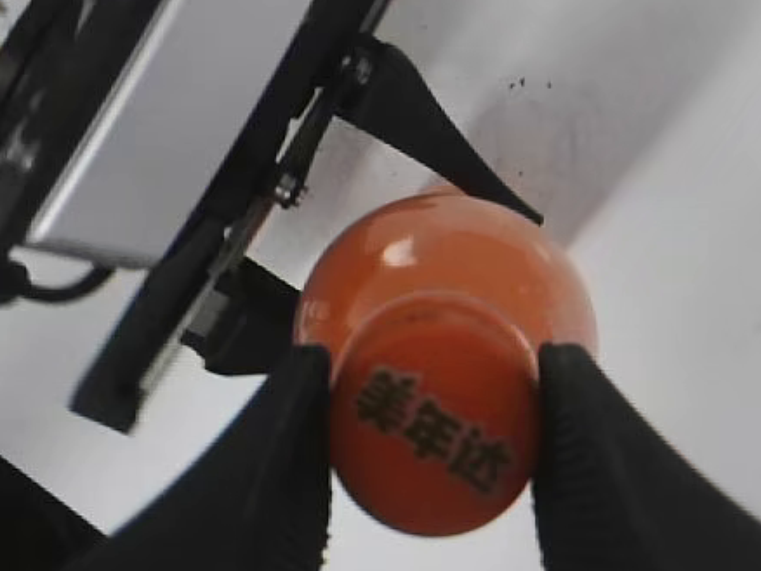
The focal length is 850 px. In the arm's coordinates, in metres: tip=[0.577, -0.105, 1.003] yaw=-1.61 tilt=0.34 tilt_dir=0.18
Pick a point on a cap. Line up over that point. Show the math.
Cap: pixel (433, 448)
Where the gripper would land: (437, 416)
Offset right in the image ≈ 0.000 m
Offset up in the image ≈ -0.002 m
Image right, in the arm's axes = (cos(yaw), sin(yaw)) = (cos(-1.61), sin(-1.61)) = (-0.039, -0.999)
Image up, in the arm's axes = (-sin(yaw), cos(yaw)) = (0.999, -0.039)
Move = offset right · image right + offset up · image up = 0.000 · (-0.039, -0.999) + (-0.002) · (0.999, -0.039) = (-0.002, 0.000) m
Goal = tip + move = (0.577, -0.105) + (-0.002, 0.000) = (0.575, -0.105) m
Distance to move = √((-0.002)² + 0.000²) = 0.002 m
Lined up before moving (within 0.02 m)? 0.002 < 0.02, so yes
